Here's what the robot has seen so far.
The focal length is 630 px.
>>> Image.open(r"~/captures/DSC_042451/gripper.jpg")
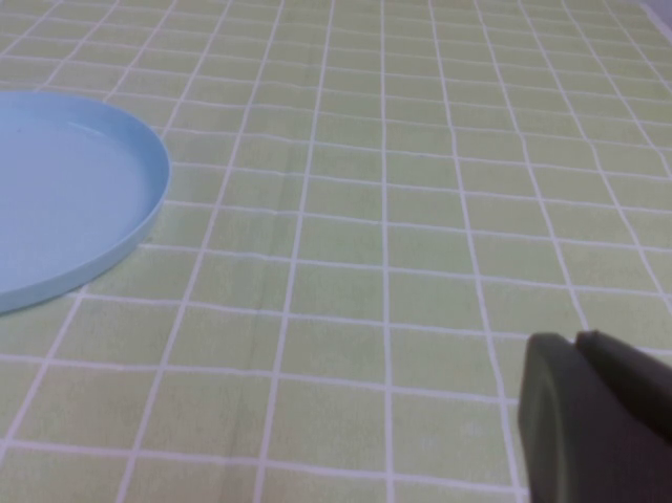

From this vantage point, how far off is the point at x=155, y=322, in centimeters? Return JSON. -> {"result_cm": 31.6}
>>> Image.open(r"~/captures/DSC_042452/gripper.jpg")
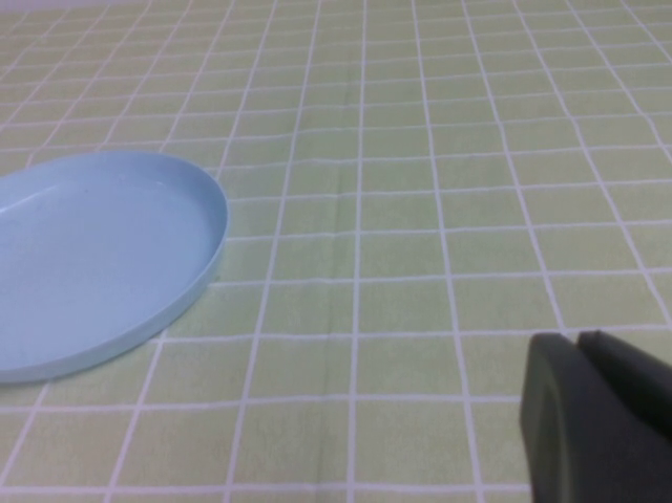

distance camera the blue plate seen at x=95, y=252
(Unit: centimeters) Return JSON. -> {"result_cm": 40.6}
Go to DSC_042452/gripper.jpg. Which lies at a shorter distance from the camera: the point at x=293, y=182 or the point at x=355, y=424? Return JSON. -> {"result": "point at x=355, y=424"}
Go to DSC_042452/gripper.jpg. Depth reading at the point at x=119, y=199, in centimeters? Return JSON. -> {"result_cm": 45.0}
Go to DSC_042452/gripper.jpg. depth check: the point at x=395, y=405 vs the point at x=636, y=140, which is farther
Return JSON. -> {"result": "point at x=636, y=140"}
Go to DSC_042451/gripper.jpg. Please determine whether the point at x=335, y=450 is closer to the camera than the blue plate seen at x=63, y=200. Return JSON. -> {"result": true}
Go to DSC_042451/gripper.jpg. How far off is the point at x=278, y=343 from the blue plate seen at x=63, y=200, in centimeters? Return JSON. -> {"result_cm": 16.9}
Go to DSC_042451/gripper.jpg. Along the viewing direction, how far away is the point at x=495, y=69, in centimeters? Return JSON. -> {"result_cm": 59.7}
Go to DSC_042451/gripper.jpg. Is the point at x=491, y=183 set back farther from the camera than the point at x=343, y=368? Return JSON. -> {"result": true}
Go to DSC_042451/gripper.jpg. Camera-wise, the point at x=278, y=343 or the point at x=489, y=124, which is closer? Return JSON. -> {"result": "point at x=278, y=343"}
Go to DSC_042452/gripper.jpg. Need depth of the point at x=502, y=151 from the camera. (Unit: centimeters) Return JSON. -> {"result_cm": 46.2}
